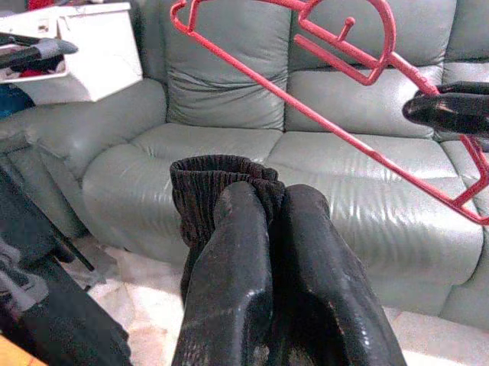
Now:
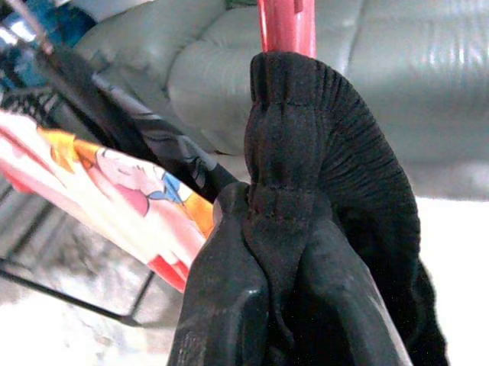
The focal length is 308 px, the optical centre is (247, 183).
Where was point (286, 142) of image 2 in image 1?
moved
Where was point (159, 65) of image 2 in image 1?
[79, 158]
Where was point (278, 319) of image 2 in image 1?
on the gripper
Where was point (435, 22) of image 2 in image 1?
[321, 176]
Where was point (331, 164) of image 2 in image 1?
moved
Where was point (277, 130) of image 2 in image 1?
moved
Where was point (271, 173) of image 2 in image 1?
moved
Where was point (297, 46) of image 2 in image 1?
moved
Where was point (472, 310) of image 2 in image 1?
out of view
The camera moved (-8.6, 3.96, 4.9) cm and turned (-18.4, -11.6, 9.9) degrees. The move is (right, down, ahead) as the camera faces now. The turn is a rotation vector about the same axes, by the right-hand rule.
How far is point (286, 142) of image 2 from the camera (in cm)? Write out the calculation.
In image 1: it moved, so can't triangulate
Estimated depth ≈ 6.4 cm
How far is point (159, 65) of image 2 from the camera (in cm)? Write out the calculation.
In image 1: (79, 158)
Lens distortion: small
With the camera's turn undone = (79, 158) rotated by (18.4, 11.6, -9.9) degrees = (135, 84)
Shift in x = 135 - 159 = -24 px
Pixels from centre = 135 - 247 = -112 px
Depth = (focal length × move right - pixels from centre × move ahead) / shift = (308 × (-8.6) - (-112) × 4.9) / (-24) = (-2648.8 - (-548.8)) / (-24) = -2100 / (-24) = 87.5 cm
